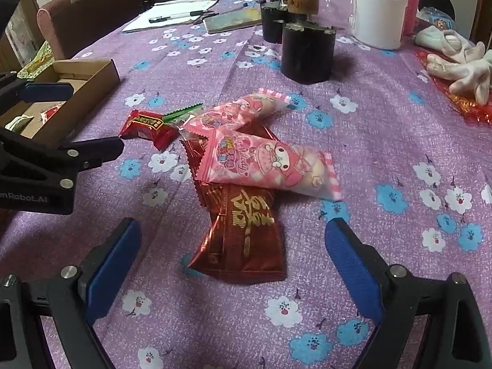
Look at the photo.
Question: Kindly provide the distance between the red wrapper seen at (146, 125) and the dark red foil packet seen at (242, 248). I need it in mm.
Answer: 137 millimeters.

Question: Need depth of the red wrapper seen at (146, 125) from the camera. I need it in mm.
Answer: 203 millimeters.

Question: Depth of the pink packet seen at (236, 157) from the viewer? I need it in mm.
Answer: 143 millimeters.

